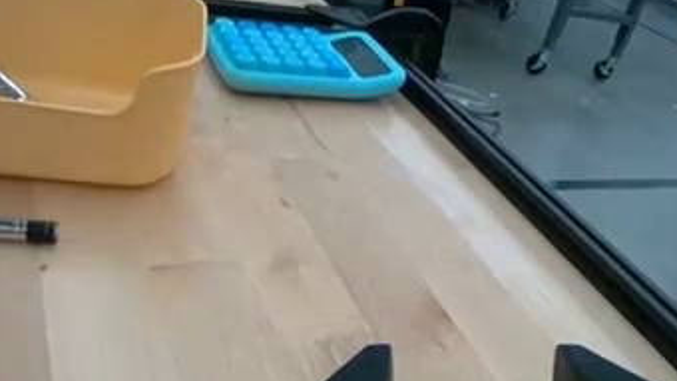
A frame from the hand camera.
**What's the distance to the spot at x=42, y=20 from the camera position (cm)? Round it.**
46 cm

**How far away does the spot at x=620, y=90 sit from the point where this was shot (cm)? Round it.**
382 cm

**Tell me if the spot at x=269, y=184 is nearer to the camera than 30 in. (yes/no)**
yes

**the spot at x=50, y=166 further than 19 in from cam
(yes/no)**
no

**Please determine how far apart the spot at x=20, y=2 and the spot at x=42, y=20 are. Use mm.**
15 mm

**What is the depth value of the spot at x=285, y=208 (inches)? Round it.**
16 in

